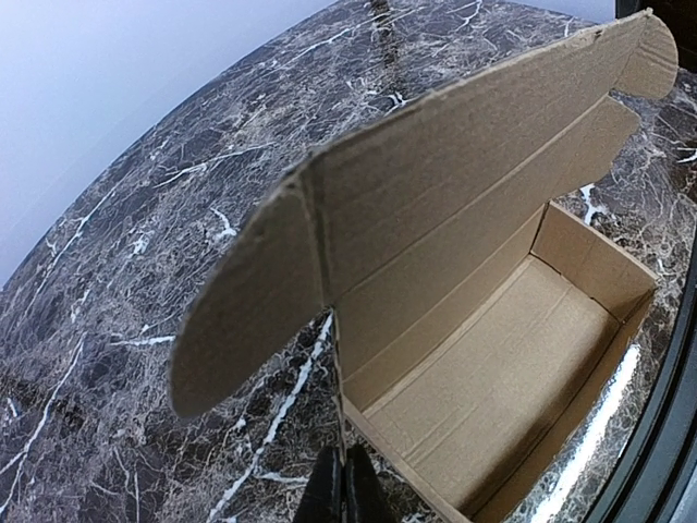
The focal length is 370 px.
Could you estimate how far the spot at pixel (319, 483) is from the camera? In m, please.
0.072 meters

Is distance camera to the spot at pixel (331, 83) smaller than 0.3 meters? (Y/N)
N

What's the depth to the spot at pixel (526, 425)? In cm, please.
18.6 centimeters

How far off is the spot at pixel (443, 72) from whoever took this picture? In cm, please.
41.2 centimeters

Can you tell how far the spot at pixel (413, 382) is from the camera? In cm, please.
21.1 centimeters

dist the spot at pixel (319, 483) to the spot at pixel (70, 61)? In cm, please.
63.5 centimeters

